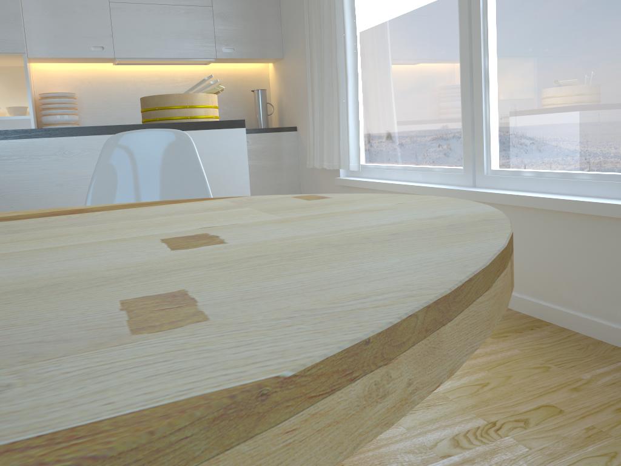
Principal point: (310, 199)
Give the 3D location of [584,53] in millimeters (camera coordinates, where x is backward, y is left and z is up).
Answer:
(-2123, -1085, 577)

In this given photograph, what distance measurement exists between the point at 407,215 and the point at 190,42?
3995mm

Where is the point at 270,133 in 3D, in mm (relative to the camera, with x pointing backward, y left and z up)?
(-4502, 333, 548)

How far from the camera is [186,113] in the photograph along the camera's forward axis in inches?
99.0

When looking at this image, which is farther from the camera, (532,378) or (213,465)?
(532,378)

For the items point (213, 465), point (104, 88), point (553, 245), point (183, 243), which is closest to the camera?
point (213, 465)

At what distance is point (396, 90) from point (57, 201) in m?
2.05

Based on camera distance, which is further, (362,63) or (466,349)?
(362,63)

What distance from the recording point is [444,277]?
43cm

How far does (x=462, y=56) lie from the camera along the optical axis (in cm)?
272

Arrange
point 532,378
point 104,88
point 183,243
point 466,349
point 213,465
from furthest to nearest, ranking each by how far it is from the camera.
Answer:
point 104,88 > point 532,378 > point 183,243 > point 466,349 > point 213,465

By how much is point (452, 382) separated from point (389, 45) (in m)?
2.22

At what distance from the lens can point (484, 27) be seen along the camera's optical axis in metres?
2.58

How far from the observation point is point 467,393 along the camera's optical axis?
1722 mm

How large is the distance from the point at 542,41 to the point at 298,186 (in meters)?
2.65

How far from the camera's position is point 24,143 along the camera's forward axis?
2.17 m

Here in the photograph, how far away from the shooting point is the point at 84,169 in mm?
2273

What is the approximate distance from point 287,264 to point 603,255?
6.27ft

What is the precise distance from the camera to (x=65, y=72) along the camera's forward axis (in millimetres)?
4359

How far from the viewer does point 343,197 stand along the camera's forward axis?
1028 mm

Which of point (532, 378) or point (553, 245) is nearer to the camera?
point (532, 378)

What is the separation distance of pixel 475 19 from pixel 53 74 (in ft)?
11.0

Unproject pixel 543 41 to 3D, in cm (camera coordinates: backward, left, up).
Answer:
(-230, -100, 67)
